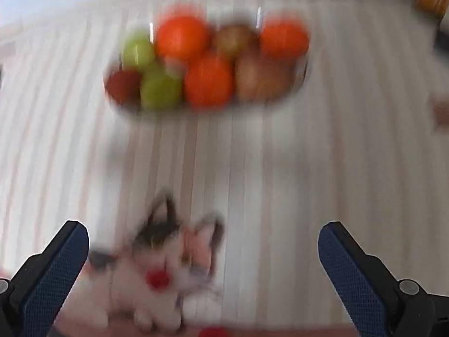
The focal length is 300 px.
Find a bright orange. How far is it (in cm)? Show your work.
Location: (208, 84)
Endpoints: (209, 53), (209, 107)
Size in the image = 107 − 53 = 54 px
True size ≈ 6.5 cm
Distance from the camera = focal length × true size / size in the image = 300 × 6.5 / 54 = 36.1 cm
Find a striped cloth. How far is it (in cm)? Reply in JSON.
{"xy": [445, 206], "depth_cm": 26.9}
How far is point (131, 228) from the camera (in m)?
0.35
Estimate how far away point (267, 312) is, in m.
0.28
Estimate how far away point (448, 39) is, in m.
0.33
